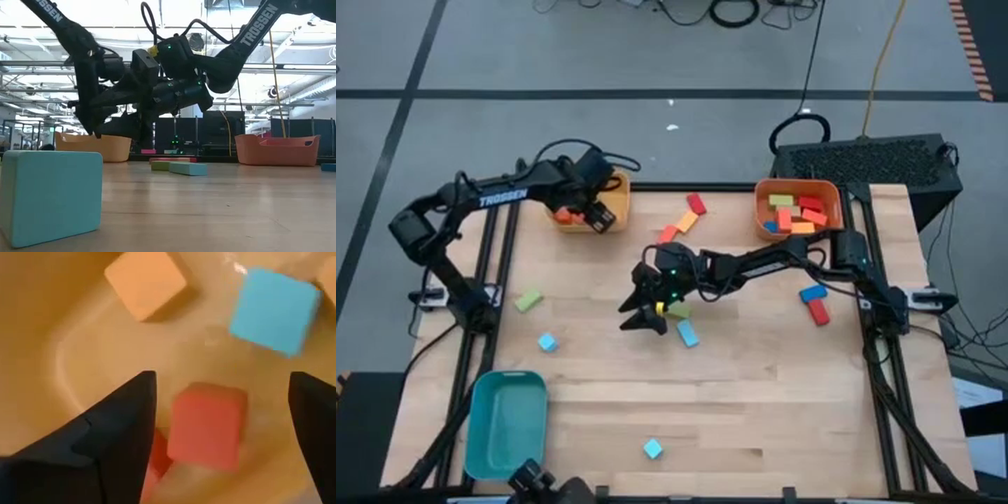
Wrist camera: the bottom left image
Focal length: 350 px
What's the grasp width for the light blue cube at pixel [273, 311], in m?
around 0.031 metres
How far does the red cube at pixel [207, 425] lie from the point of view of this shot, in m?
around 0.147 metres
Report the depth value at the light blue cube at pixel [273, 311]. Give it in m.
around 0.140 metres
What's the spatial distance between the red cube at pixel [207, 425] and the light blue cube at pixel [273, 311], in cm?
around 5.5 centimetres
